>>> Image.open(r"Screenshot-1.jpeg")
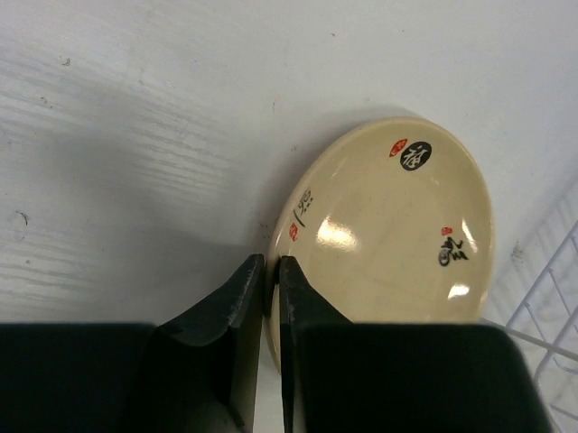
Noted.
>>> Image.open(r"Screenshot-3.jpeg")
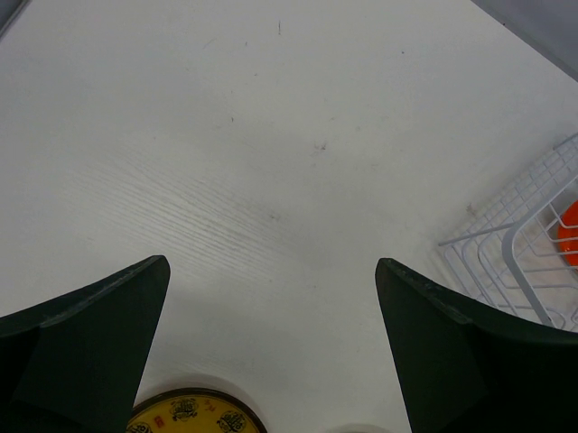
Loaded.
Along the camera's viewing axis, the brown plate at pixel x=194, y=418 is 11.5 inches out.
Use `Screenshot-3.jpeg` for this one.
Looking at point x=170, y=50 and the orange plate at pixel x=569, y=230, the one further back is the orange plate at pixel x=569, y=230.
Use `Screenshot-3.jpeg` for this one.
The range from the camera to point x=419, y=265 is 14.8 inches.
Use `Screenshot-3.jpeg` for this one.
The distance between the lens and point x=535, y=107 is 17.9 inches.
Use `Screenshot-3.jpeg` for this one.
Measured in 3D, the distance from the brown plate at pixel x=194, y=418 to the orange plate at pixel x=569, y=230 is 18.8 inches.
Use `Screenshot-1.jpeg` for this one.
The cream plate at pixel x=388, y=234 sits 7.1 inches from the camera.
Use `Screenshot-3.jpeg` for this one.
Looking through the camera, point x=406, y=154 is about 15.3 inches away.
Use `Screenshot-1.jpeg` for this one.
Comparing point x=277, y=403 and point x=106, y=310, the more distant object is point x=277, y=403.
